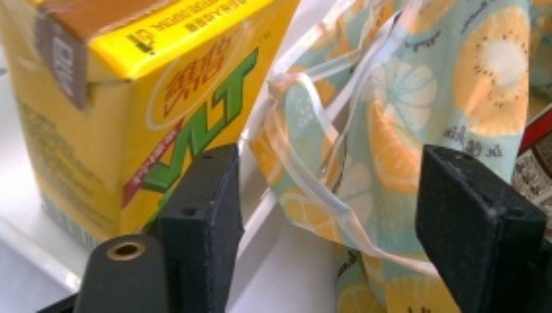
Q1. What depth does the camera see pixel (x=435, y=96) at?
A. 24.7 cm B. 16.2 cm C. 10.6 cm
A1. B.

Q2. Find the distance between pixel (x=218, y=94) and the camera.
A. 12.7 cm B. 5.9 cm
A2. A.

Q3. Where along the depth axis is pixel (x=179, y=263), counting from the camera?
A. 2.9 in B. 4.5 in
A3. A.

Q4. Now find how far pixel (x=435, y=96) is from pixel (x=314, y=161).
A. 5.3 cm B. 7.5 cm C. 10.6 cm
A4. A.

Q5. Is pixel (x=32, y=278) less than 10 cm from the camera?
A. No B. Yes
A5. A.

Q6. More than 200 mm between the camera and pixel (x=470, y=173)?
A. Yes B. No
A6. B.

